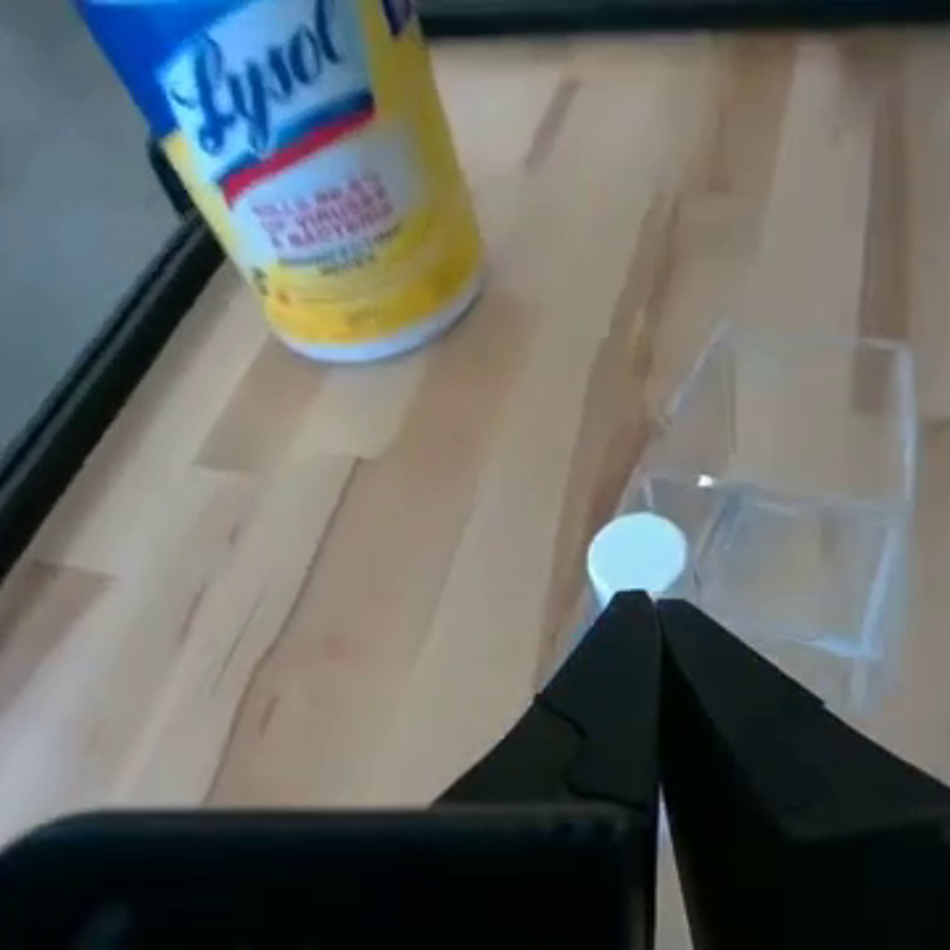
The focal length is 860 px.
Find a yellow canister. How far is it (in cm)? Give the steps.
Location: (307, 164)
Endpoints: (195, 205), (429, 62)
Size in the image = √((429 - 195)² + (205 - 62)²) = 274 px
Actual size ≈ 10.5 cm
Depth = focal length · actual size / size in the image = 860 · 10.5 / 274 = 33.0 cm
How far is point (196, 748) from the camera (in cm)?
29.7
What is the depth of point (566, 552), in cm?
31.5
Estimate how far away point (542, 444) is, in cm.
34.7
